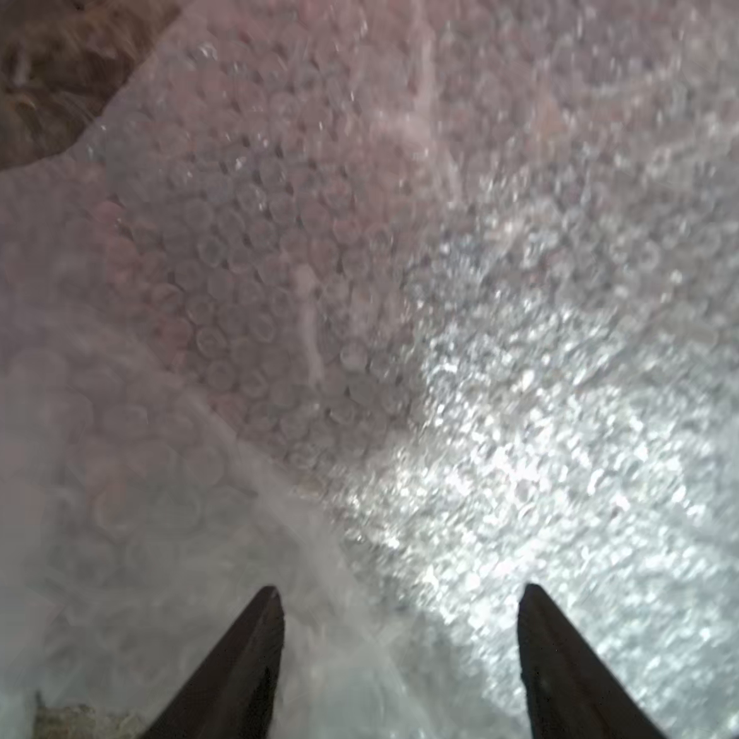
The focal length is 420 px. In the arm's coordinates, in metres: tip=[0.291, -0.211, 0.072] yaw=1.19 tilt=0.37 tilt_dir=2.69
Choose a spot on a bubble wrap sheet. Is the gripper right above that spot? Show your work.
Bubble wrap sheet: pixel (570, 279)
Going straight down, the gripper lands at: (394, 501)
Gap right in the picture ≈ 0.060 m
Gap up in the picture ≈ 0.073 m
Picture right, in the arm's axes = (cos(yaw), sin(yaw)) = (cos(1.19), sin(1.19)) = (0.372, 0.928)
Picture up, in the arm's axes = (-sin(yaw), cos(yaw)) = (-0.928, 0.372)
Move = gap right × picture right + gap up × picture up = 0.060 × (0.372, 0.928) + 0.073 × (-0.928, 0.372) = (-0.045, 0.083) m
Target = tip + move = (0.291, -0.211) + (-0.045, 0.083) = (0.246, -0.128) m
Distance to move = √((-0.045)² + 0.083²) = 0.094 m
Lined up (within 0.02 m)? 0.094 ≥ 0.02, so no
